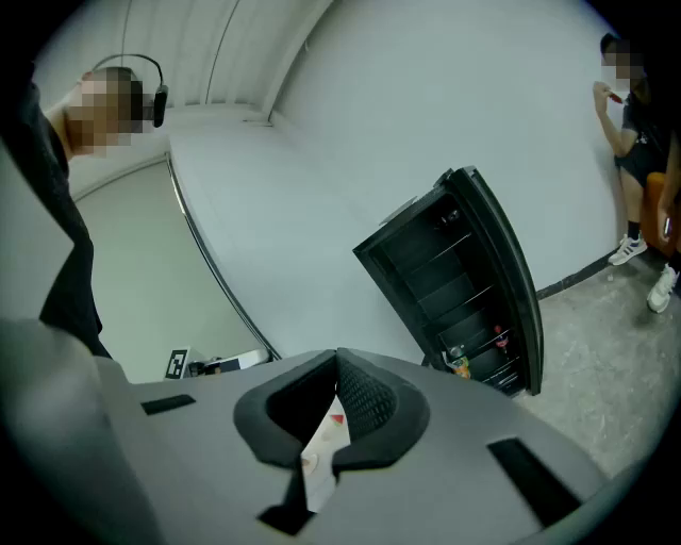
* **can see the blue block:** Nope
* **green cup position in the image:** Green cup not found
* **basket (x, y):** No basket in this image
